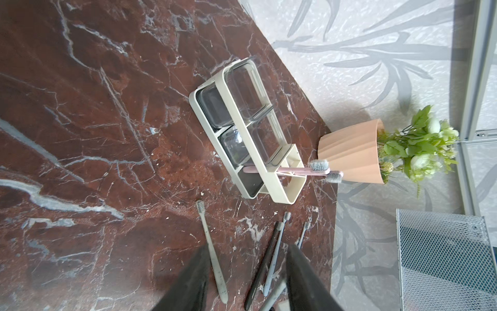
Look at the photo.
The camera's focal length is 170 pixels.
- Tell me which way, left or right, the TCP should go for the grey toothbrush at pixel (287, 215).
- Right
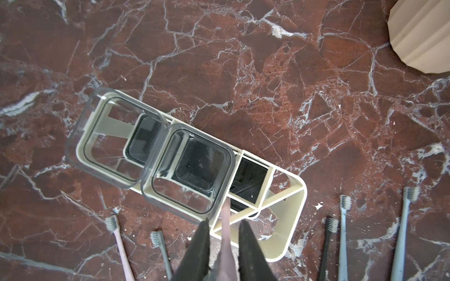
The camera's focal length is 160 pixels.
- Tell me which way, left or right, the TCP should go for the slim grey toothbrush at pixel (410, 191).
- Right
